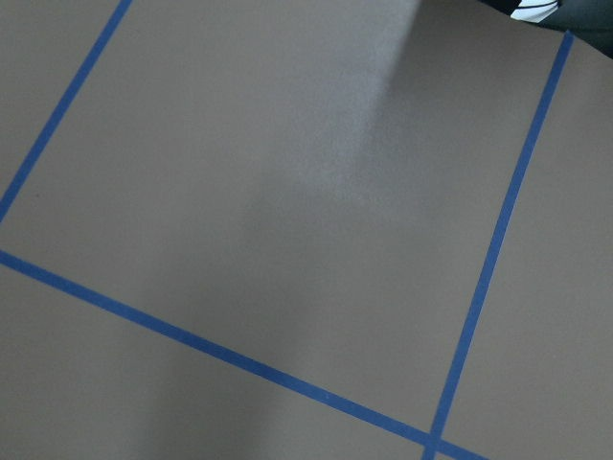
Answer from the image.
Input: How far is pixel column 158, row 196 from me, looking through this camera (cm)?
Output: 38.2
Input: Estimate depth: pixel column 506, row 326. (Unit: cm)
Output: 38.2
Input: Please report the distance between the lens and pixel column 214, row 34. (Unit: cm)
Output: 41.6
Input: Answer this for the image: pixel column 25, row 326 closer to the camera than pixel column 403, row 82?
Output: yes
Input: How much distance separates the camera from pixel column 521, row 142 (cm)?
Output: 41.7
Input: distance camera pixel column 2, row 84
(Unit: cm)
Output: 39.2
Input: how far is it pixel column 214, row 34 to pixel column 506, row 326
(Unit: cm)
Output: 37.4
